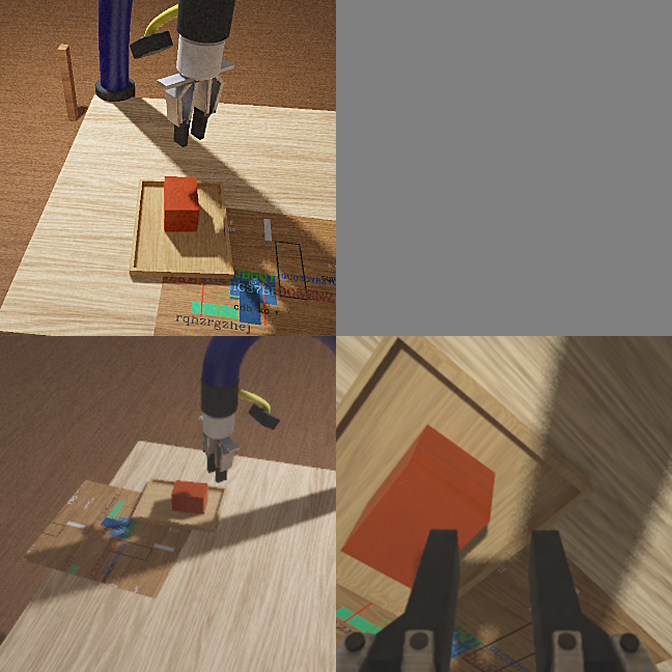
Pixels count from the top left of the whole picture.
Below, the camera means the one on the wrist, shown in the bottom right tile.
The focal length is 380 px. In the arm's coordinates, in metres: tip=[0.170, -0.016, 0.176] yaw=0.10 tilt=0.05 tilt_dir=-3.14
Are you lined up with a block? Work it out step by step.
Block: pixel (421, 506)
Going straight down, the gripper lands at: (505, 431)
Gap right in the picture ≈ -0.039 m
Gap up in the picture ≈ -0.020 m
Picture right, in the arm's axes = (cos(yaw), sin(yaw)) = (cos(0.10), sin(0.10)) = (0.995, 0.100)
Picture up, in the arm's axes = (-sin(yaw), cos(yaw)) = (-0.100, 0.995)
Move = gap right × picture right + gap up × picture up = -0.039 × (0.995, 0.100) + (-0.020) × (-0.100, 0.995) = (-0.037, -0.024) m
Target = tip + move = (0.170, -0.016) + (-0.037, -0.024) = (0.133, -0.040) m
Distance to move = √((-0.037)² + (-0.024)²) = 0.044 m
Lined up (within 0.02 m)? 0.044 ≥ 0.02, so no
